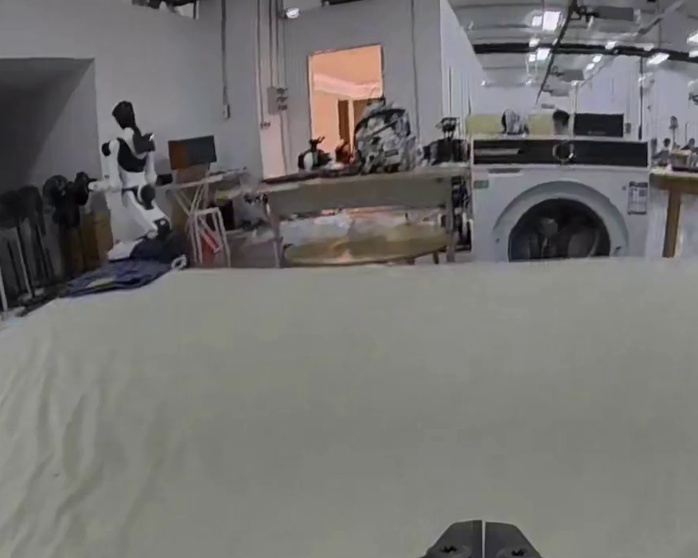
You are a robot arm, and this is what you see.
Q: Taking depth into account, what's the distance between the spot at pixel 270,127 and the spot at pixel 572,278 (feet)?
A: 20.0
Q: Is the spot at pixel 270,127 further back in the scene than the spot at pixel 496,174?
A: Yes.
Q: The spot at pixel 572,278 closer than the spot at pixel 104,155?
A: Yes.
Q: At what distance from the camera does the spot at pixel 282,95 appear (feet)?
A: 21.1
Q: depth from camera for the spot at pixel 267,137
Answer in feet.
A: 20.5
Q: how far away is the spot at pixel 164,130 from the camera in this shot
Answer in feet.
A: 17.7
